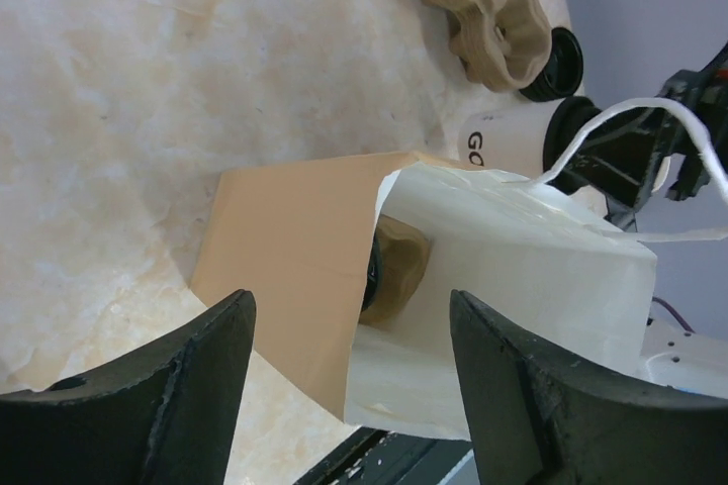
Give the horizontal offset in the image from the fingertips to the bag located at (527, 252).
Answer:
14.2cm to the right
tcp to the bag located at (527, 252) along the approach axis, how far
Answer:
roughly 14.0cm
